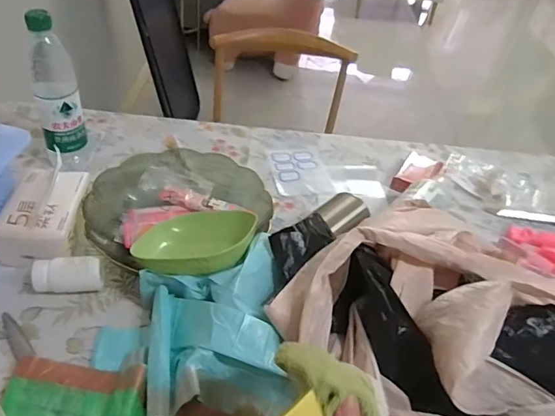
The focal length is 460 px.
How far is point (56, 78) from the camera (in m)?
0.615
